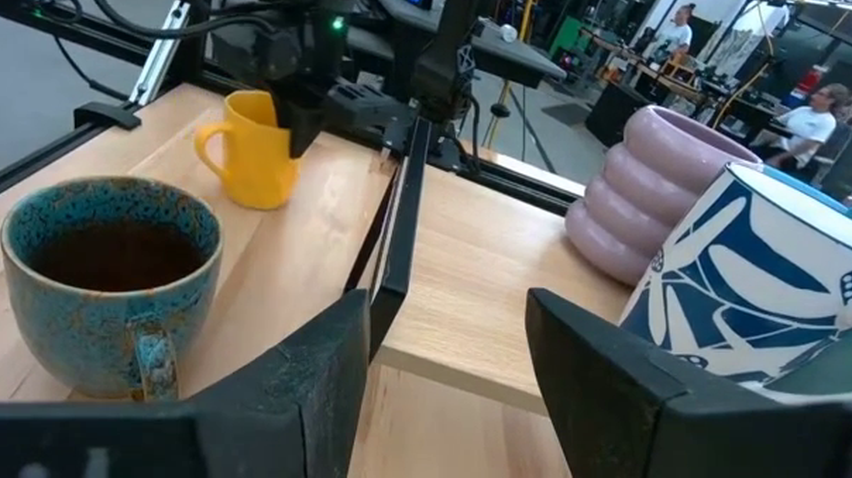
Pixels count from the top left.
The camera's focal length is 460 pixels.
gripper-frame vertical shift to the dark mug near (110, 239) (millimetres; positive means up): -50
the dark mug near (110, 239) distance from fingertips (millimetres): 258
